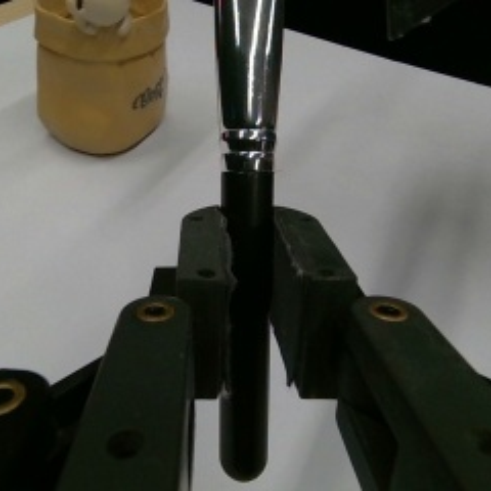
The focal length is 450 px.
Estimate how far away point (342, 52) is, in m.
0.418
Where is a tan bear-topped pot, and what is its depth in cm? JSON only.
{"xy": [101, 86], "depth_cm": 24.2}
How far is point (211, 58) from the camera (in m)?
0.380
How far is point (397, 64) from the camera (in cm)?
41.1
